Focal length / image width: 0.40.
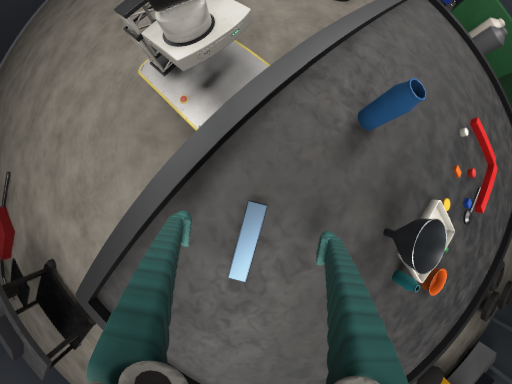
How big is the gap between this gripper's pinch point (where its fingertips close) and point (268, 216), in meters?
0.062

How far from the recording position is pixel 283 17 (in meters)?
1.174

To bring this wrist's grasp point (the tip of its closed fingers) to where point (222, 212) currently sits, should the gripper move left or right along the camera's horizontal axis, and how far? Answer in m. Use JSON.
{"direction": "left", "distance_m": 0.056}

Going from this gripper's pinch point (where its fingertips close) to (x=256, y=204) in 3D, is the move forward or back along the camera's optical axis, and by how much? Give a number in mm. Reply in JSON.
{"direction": "forward", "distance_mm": 28}

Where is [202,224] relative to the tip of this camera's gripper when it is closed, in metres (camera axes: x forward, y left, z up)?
(0.050, 0.092, 0.010)

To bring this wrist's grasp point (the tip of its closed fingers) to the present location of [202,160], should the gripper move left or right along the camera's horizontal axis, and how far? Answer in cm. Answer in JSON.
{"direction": "left", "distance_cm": 8.6}

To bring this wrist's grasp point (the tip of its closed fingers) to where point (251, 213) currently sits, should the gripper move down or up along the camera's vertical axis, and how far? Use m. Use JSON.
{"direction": "up", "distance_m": 0.033}

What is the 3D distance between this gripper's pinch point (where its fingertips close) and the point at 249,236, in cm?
3.1

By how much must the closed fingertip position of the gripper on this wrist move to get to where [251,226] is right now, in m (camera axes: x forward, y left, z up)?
(0.029, 0.006, 0.012)

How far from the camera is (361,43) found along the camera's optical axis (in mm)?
342

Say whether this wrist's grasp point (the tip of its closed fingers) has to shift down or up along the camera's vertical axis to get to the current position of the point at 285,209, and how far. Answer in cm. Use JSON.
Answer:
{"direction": "up", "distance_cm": 3.7}

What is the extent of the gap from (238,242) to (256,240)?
0.098ft

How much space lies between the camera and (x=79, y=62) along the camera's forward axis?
1160 millimetres

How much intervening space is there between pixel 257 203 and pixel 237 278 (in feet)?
0.441

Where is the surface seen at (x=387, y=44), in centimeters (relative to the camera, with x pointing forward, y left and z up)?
(34.2, -33.5, 37.6)

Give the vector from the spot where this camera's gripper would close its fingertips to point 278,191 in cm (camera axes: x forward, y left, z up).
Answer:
(5.0, -4.0, 6.8)

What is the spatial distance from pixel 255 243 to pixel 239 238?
0.027 m

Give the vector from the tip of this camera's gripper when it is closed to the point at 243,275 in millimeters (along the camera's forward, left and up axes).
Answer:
(30, 20, -75)

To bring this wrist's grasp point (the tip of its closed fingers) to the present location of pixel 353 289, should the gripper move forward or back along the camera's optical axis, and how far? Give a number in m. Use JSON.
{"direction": "back", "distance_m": 0.187}

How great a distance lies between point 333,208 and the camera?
34.7cm
